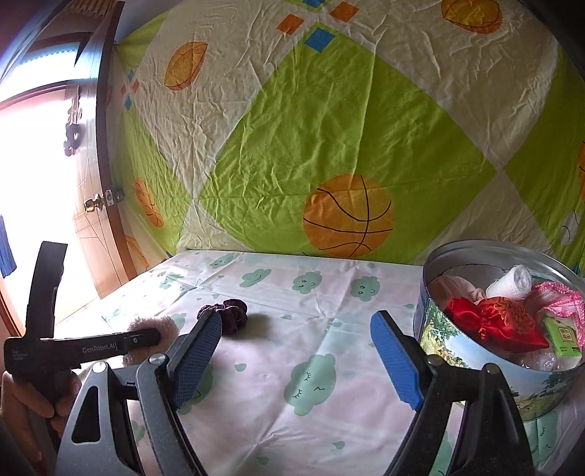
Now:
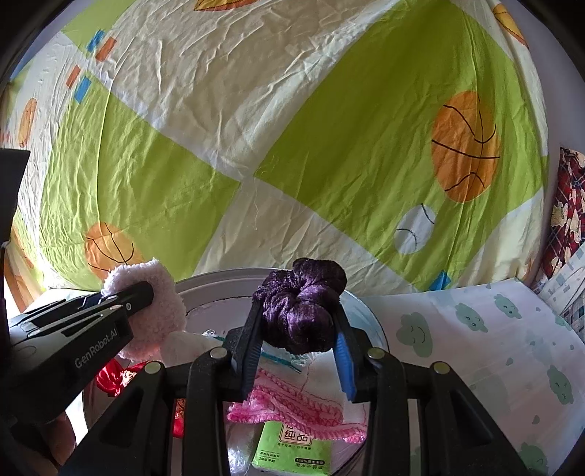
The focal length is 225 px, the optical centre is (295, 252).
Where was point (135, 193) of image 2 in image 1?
[413, 156]
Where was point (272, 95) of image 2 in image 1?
[516, 115]
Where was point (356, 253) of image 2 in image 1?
[541, 239]
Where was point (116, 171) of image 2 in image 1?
[392, 129]
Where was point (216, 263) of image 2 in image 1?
[459, 232]
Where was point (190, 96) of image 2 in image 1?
[468, 93]
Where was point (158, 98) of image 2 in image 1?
[440, 83]
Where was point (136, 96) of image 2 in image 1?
[414, 71]
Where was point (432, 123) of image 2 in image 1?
[579, 155]
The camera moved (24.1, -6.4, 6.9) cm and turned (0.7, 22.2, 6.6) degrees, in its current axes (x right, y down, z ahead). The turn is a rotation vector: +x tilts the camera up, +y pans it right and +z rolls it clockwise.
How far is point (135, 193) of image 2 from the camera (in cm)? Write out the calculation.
Match in image 1: (413, 156)
Lens distortion: too large to triangulate
Estimated depth ≈ 22.8 cm
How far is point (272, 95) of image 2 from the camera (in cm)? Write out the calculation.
Match in image 1: (516, 115)
Lens distortion: too large to triangulate
Estimated depth ≈ 19.2 cm
